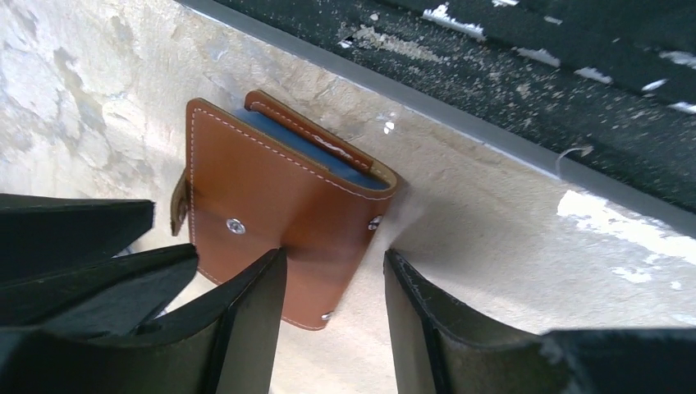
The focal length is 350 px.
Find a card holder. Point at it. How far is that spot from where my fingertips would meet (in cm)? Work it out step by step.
Where the fingertips would meet: pixel (334, 258), depth ~ 14.8 cm
Card holder: pixel (281, 188), depth ~ 13.0 cm
Forward = object depth - fingertip depth = 13.0 - 14.8 = -1.8 cm
Right of the fingertips ~ -1.8 cm
Down from the fingertips ~ -2.9 cm
Straight-line distance = sqrt(forward**2 + right**2 + down**2) = sqrt((-1.8)**2 + (-1.8)**2 + (-2.9)**2) = 3.9 cm
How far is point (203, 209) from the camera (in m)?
0.154
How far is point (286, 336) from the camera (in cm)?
23.0
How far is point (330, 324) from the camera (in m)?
0.198
